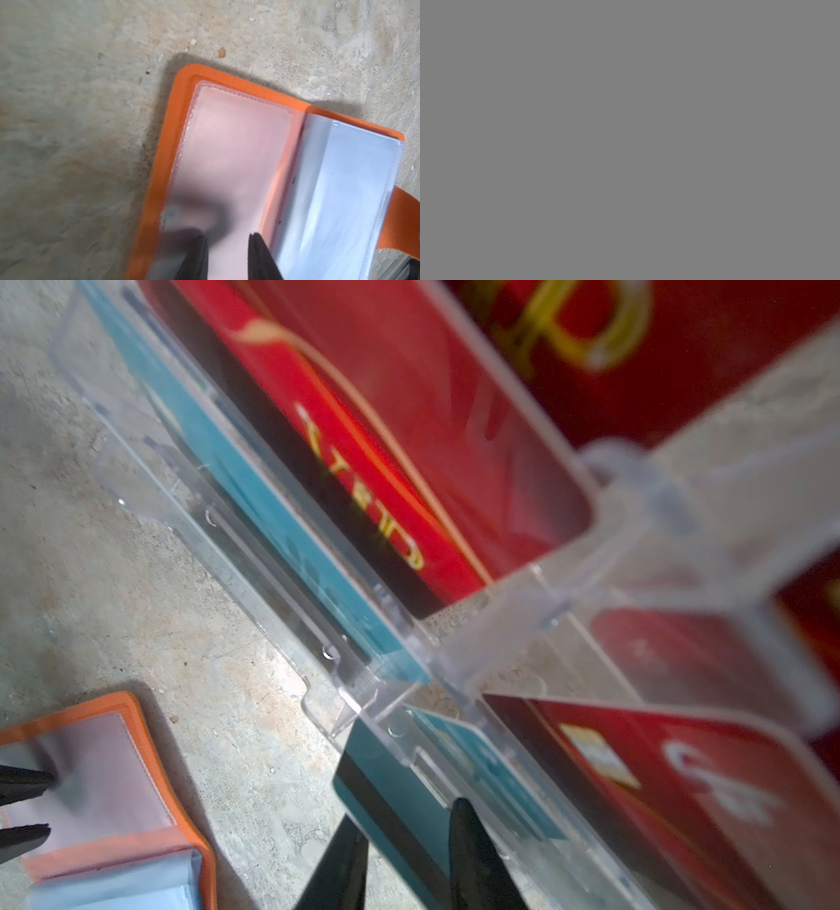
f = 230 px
do i go right to grab the open card holder at [181, 95]? Yes or no?
no

Looking down the gripper's axis, how far ahead of the tips is the open card holder at [181, 95]? (in centimeters) Roughly is fine.
Approx. 1 centimetre.

In the wrist camera image, does the gripper need to move up or down to point straight at the open card holder at [181, 95]?
Up, in the camera frame.

